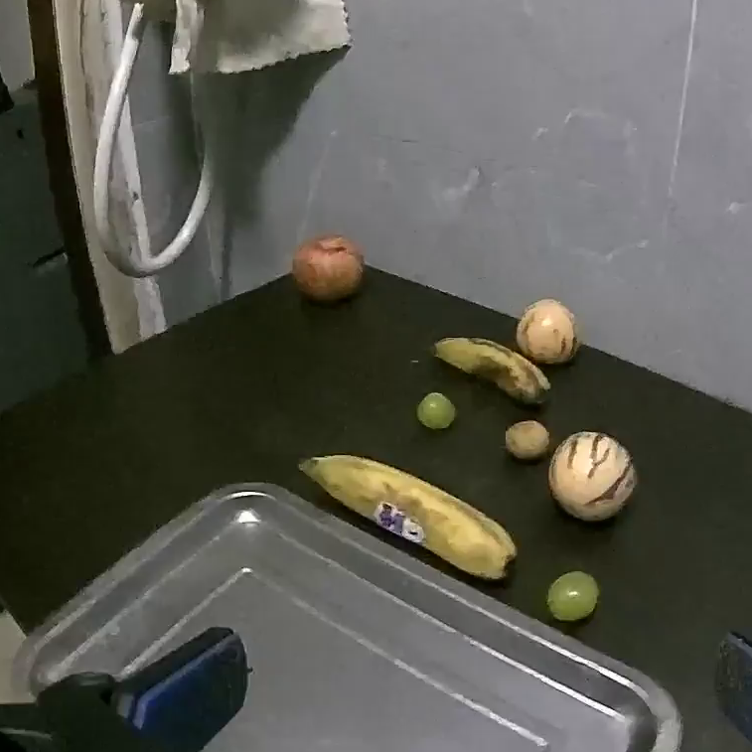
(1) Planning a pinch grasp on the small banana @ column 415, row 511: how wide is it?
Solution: ~3.5cm.
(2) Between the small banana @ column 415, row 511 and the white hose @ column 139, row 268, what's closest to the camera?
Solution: The small banana.
